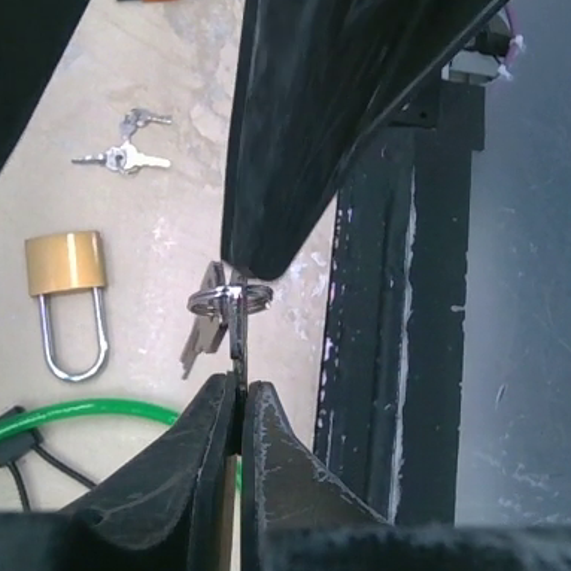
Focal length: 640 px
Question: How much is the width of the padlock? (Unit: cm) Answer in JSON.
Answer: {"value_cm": 4.7}

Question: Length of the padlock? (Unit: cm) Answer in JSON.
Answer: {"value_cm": 11.3}

